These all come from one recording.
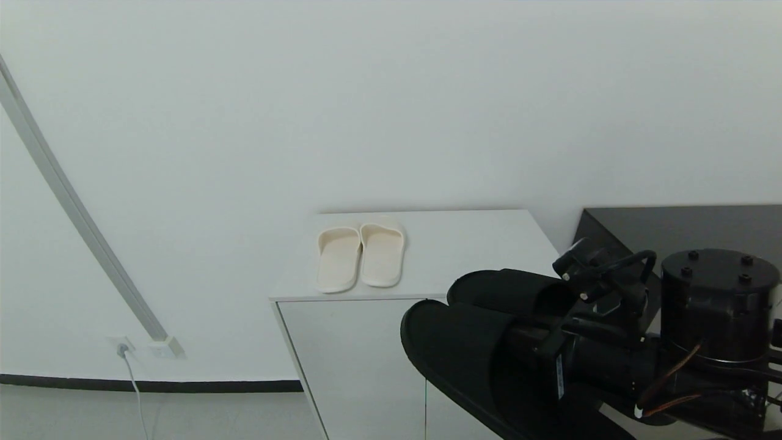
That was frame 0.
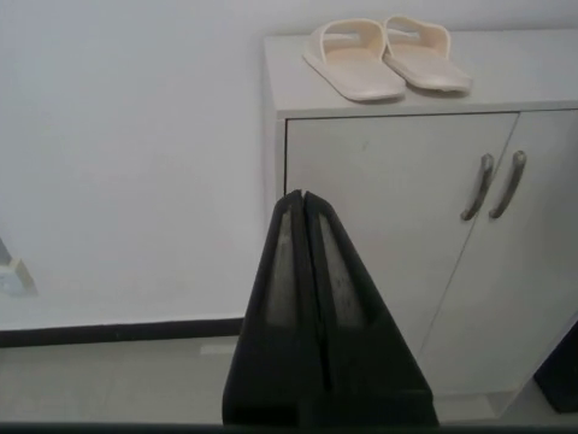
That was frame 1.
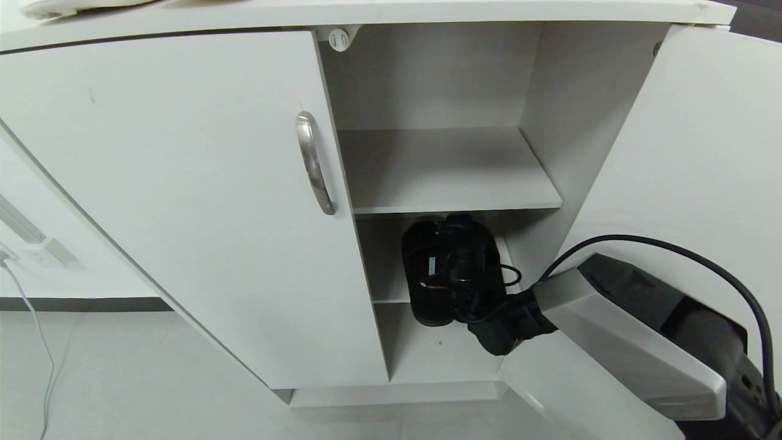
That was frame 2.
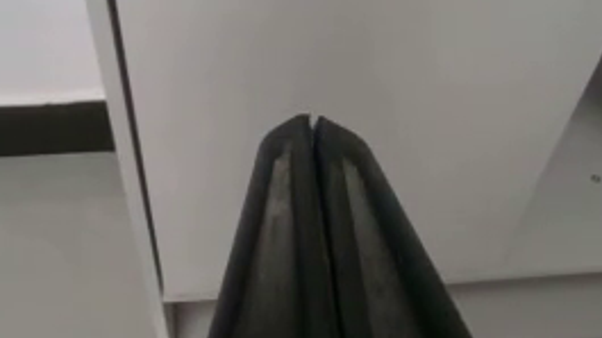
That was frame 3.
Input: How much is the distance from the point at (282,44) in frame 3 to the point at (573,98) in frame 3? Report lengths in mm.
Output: 182 mm
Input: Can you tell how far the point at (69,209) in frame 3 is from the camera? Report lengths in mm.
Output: 766 mm
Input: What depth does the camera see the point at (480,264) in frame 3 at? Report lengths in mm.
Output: 581 mm
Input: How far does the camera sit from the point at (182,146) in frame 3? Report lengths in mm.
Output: 425 mm
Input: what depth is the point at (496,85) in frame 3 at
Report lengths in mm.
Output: 425 mm
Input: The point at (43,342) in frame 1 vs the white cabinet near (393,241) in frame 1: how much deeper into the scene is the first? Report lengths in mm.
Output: 475 mm
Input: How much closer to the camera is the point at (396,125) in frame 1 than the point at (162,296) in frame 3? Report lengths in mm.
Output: 89 mm
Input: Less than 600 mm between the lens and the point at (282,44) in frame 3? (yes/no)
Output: Yes
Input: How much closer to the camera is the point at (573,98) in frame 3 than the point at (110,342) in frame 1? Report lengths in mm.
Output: 638 mm
